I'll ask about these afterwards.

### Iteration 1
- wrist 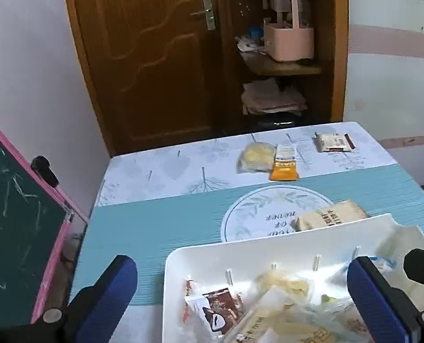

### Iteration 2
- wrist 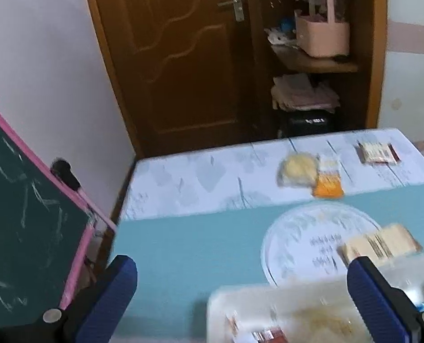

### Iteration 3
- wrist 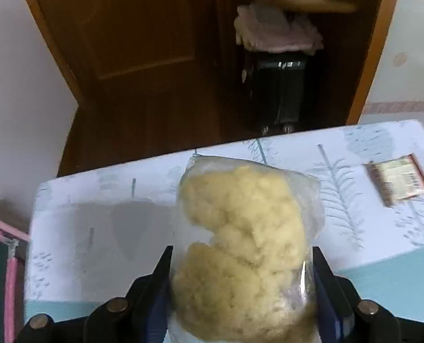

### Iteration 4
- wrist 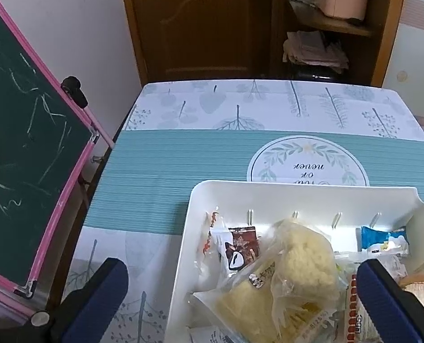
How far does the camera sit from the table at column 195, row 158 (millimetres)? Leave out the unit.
480
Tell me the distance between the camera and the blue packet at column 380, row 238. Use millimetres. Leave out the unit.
313
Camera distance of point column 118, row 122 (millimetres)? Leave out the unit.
1543
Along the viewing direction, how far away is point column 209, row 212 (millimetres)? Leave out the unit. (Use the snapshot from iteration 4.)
344
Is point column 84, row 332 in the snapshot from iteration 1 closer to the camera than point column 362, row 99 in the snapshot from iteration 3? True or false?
True
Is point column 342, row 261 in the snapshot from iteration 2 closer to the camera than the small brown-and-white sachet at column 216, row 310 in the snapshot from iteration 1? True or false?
False
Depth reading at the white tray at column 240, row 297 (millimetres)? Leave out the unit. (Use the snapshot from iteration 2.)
274
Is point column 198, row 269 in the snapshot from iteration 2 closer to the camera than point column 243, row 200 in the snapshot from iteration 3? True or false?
False
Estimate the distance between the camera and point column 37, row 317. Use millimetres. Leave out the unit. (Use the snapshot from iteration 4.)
65
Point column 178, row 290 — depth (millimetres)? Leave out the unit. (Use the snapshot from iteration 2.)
376
